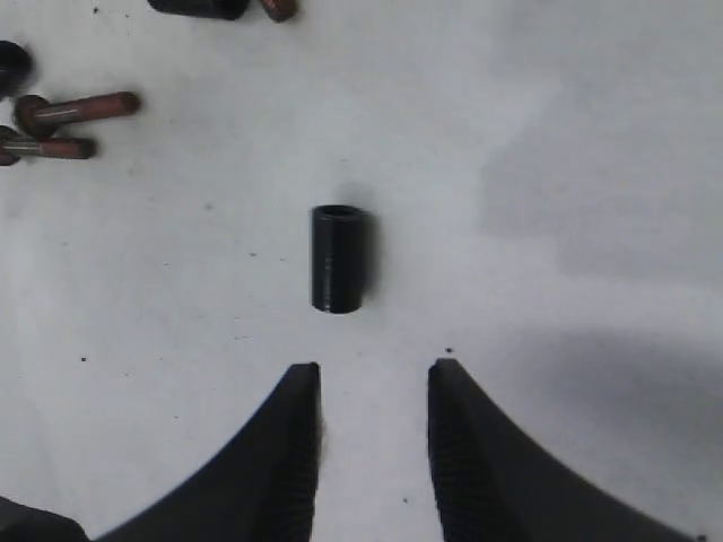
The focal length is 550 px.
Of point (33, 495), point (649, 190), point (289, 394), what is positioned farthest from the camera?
point (33, 495)

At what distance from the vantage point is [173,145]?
0.23m

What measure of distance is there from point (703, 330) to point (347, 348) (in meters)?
0.12

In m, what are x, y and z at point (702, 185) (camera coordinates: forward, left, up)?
(0.135, -0.081, 0.015)

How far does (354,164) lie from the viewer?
18.6cm

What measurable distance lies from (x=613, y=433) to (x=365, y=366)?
0.09 metres

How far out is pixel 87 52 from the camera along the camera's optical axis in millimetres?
244

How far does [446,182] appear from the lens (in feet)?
0.56

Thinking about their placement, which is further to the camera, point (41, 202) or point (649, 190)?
point (41, 202)

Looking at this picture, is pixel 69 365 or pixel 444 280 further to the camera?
pixel 69 365

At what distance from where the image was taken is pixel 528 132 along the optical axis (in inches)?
6.04

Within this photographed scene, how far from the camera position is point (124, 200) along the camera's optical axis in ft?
0.84

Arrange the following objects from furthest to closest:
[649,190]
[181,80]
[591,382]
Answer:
[181,80], [591,382], [649,190]

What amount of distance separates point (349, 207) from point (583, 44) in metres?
0.09

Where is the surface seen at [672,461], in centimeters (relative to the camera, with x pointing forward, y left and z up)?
(15.6, -8.6, -6.0)

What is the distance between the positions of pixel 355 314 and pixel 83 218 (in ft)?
0.53

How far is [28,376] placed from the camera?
1.157 feet

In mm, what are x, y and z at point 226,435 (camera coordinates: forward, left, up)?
(262, 66, -89)

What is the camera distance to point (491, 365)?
0.584 ft

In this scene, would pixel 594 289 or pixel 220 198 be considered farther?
pixel 220 198

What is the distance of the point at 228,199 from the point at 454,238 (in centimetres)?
9.7

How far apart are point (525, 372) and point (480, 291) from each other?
0.093ft

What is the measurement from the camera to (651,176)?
0.461ft
